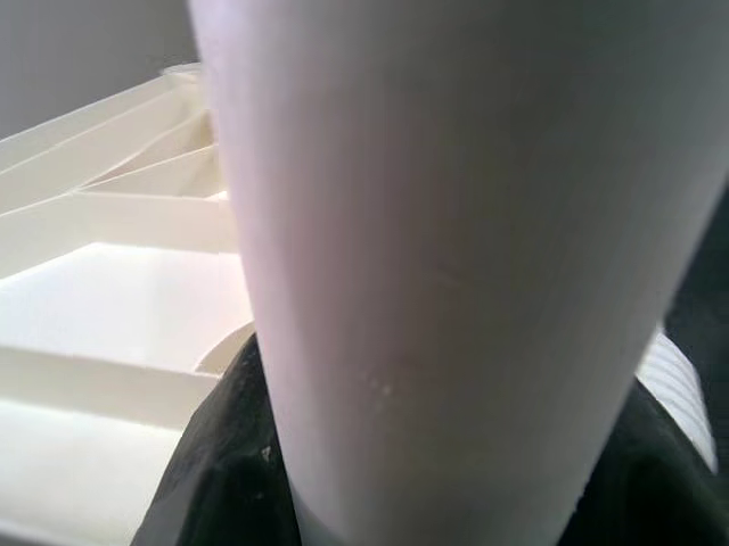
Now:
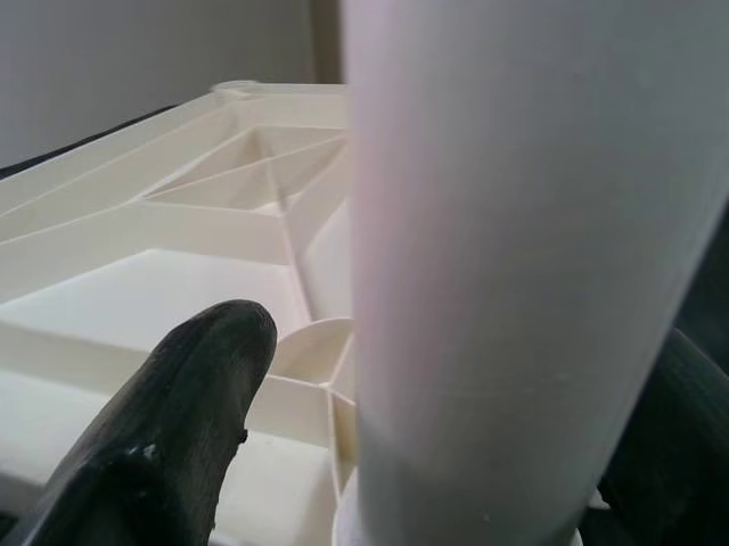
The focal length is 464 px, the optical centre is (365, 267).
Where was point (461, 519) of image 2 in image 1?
out of view
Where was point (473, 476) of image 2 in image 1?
out of view
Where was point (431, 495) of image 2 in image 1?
out of view
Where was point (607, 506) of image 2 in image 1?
out of view
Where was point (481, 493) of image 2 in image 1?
out of view
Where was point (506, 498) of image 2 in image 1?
out of view
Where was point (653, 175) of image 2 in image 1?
out of view
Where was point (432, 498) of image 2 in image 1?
out of view
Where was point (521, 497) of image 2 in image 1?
out of view
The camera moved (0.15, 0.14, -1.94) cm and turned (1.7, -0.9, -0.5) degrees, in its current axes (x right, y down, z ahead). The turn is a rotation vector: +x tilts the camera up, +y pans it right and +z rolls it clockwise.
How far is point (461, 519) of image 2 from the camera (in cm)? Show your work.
Match in image 1: out of view, so can't triangulate
Depth by eye ≈ 6.2 cm
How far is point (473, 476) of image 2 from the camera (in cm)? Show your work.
Match in image 1: out of view, so can't triangulate
Depth by eye ≈ 5.9 cm
